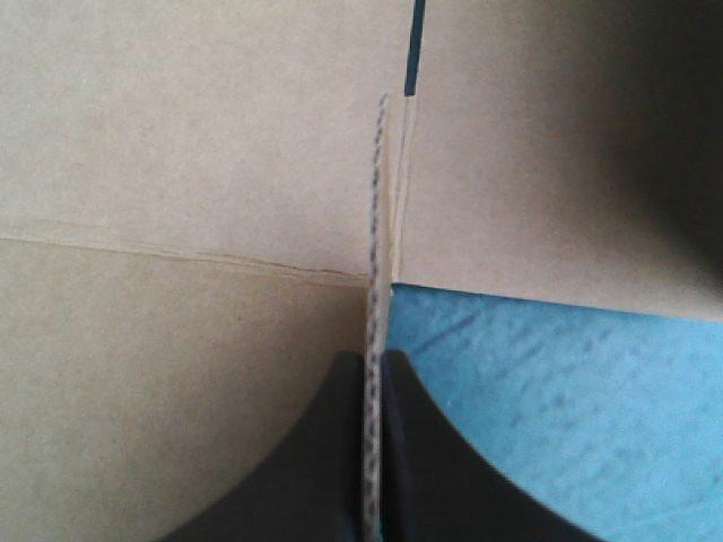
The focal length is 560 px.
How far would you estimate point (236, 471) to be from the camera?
0.578 ft

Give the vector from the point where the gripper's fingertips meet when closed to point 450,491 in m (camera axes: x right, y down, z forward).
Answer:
(0.010, -0.001, -0.053)

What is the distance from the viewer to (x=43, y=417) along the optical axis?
7.07 inches

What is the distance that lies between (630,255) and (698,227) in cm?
2.4

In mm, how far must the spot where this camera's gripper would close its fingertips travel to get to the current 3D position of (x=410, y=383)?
23

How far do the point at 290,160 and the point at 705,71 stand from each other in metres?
0.14

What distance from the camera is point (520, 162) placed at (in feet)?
0.61

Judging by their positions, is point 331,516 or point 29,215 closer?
point 331,516

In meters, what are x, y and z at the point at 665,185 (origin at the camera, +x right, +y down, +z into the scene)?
(0.101, -0.019, 0.186)

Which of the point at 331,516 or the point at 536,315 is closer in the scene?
the point at 331,516

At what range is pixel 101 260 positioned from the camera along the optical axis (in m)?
0.19

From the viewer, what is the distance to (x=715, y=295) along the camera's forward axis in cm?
18.2

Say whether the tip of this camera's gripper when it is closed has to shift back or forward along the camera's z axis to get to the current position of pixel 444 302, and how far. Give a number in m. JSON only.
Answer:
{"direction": "forward", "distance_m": 0.062}

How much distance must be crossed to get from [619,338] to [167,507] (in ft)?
0.50

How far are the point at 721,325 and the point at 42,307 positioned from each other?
0.723 feet

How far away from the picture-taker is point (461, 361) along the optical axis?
18.2 cm

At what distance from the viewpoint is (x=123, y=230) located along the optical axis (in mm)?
187

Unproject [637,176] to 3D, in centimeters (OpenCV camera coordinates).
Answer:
(9.2, -2.3, 18.6)

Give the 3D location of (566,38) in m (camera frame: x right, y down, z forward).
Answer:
(0.070, -0.070, 0.191)

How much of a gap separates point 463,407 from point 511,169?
8.0 cm

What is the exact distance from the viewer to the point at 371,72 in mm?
191

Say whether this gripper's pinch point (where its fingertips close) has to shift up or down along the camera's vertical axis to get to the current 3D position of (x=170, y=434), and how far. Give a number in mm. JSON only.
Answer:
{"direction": "down", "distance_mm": 28}

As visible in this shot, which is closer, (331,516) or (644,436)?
(331,516)

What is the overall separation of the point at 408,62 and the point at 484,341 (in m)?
0.10

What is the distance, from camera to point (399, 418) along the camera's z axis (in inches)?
3.53
